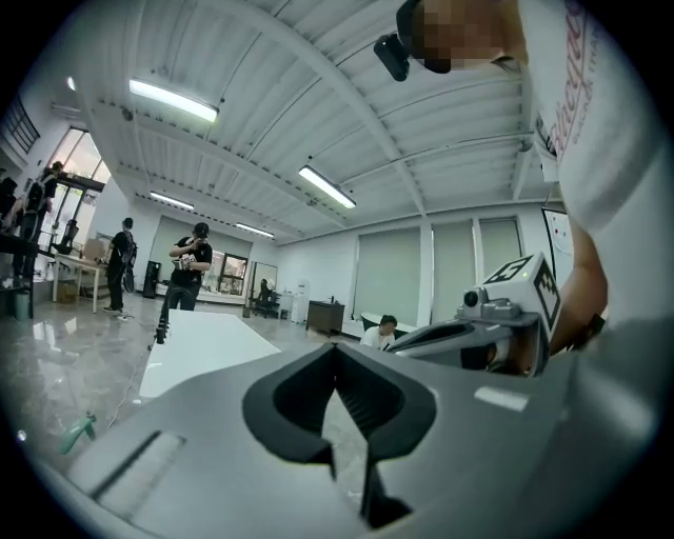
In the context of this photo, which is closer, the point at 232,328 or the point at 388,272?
the point at 232,328

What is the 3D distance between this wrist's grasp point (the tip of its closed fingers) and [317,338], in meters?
3.389

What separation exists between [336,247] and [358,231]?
737 millimetres

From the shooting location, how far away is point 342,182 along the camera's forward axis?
2.207 m

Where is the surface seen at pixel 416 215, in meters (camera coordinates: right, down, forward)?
(1.633, -1.111, 2.928)

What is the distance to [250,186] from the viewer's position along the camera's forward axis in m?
2.726

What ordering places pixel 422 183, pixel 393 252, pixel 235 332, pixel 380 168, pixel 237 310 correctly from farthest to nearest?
pixel 237 310 > pixel 393 252 > pixel 422 183 > pixel 380 168 > pixel 235 332

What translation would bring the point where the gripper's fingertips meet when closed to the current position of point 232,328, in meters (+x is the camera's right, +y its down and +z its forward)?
(-0.876, 0.443, 1.045)

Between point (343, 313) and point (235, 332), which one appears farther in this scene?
point (343, 313)

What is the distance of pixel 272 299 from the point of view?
4.697 m

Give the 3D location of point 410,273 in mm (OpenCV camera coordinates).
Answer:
(1464, 63, 2963)

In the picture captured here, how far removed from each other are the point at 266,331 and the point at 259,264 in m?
2.543

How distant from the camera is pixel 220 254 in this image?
451.2 centimetres

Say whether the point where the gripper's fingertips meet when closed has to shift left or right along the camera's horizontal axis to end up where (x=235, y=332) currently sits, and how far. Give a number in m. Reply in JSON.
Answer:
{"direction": "left", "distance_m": 0.800}

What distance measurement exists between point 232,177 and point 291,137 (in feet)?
5.157

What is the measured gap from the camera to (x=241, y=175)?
237.7cm

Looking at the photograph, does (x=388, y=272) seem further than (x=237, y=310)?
No

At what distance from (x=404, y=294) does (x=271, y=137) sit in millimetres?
3390

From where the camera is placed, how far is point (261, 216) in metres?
3.993

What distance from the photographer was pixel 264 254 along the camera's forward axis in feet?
15.993

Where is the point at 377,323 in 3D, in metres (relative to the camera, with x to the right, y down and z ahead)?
(0.629, 0.812, 2.289)

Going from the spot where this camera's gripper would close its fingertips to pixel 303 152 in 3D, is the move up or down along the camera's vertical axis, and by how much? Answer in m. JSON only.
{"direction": "up", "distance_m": 1.693}

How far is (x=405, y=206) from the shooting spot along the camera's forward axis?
2864 millimetres

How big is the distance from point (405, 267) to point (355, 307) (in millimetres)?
1457

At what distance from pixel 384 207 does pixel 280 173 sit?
2082mm

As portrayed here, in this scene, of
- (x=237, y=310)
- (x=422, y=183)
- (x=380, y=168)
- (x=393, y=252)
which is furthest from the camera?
(x=237, y=310)

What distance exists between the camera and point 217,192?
9.430 ft
